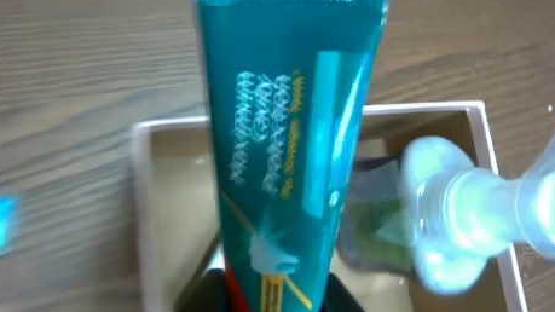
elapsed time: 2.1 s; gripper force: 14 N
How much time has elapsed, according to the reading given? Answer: The elapsed time is 2.1 s.
Straight-line distance, the point seen at column 292, row 110 to the point at column 50, row 87 (metres)? Digits only. Answer: 0.251
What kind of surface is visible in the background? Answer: The background is a brown surface with a wood-grain look.
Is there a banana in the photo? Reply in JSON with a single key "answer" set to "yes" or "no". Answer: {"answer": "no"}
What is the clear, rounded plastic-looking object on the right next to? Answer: The teal package
